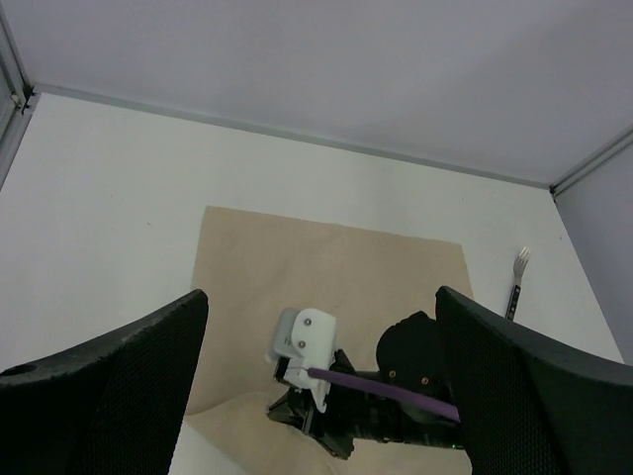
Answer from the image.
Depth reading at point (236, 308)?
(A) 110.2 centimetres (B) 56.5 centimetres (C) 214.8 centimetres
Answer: (B)
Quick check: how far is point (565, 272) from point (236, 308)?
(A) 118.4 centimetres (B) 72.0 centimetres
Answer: (B)
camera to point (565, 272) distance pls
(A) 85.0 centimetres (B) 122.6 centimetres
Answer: (A)
